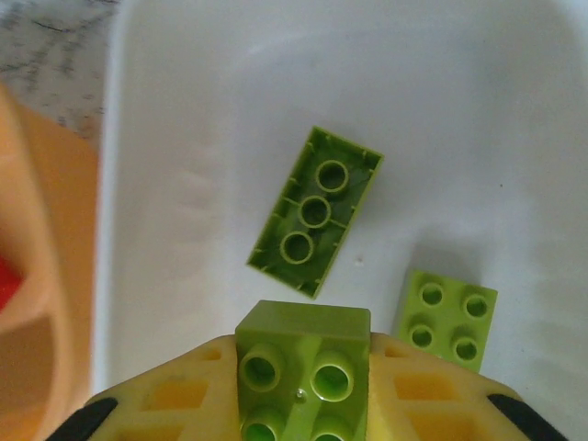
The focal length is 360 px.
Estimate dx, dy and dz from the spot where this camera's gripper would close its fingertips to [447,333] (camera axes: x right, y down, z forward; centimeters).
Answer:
(5.5, 0.7, 4.0)

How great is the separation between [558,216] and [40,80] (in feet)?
0.868

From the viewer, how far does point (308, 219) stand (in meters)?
0.146

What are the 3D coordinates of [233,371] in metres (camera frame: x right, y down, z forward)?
(-0.013, 0.031, 0.073)

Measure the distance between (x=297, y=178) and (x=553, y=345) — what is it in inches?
4.74

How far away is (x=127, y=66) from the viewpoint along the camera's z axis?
11.9 centimetres

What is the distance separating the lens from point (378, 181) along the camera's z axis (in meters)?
0.162

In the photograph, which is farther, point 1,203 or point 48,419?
point 1,203

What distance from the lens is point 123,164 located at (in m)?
0.117

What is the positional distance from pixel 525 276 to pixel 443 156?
61 millimetres

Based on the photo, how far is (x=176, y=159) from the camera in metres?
0.146

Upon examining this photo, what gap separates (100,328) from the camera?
110mm

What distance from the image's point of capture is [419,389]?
71 mm

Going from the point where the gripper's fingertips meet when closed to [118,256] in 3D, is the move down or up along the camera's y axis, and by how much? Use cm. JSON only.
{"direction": "up", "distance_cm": 2.4}

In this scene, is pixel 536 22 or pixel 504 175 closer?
pixel 536 22

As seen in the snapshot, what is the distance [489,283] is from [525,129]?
0.067 m

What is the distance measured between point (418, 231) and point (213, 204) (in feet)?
0.310

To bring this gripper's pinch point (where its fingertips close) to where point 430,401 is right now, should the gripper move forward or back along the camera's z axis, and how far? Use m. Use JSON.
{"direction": "back", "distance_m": 0.033}

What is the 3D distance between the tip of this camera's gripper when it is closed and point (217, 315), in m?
0.083

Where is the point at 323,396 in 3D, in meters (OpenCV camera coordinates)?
(0.006, 0.038, 0.076)

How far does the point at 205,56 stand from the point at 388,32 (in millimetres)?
84

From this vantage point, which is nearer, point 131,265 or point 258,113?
point 131,265

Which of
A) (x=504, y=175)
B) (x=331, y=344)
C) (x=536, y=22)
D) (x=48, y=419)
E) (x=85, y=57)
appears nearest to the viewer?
(x=331, y=344)

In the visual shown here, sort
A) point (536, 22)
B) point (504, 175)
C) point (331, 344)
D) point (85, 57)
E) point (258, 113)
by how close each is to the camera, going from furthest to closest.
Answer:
point (85, 57) → point (258, 113) → point (504, 175) → point (536, 22) → point (331, 344)

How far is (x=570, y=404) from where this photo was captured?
0.425ft

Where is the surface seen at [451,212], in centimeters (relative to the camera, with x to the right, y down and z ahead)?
(6.8, -0.3, 15.6)

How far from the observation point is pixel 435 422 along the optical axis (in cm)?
5.8
